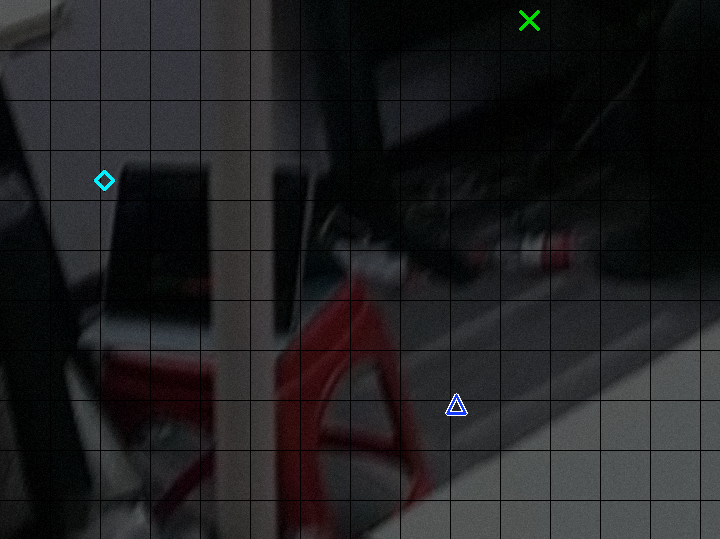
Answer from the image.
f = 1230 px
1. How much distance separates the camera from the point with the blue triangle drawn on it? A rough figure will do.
1.8 meters
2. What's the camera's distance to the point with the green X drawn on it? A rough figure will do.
2.5 meters
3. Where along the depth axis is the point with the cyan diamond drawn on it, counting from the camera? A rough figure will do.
2.1 meters
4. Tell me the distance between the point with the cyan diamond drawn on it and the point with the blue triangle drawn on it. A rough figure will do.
0.7 meters
